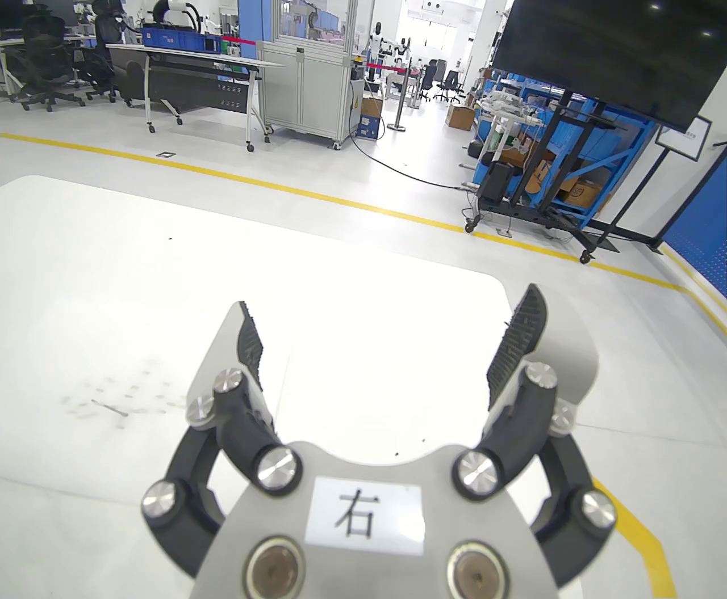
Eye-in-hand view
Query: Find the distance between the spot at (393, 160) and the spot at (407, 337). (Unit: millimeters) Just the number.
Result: 3156
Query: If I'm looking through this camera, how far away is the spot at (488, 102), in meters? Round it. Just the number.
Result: 2.51
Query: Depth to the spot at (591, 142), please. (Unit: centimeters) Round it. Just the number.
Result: 207
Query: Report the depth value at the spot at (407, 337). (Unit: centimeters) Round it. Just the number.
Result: 37
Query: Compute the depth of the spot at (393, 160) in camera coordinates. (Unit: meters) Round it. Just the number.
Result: 3.13
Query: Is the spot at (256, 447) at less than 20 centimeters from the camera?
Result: yes
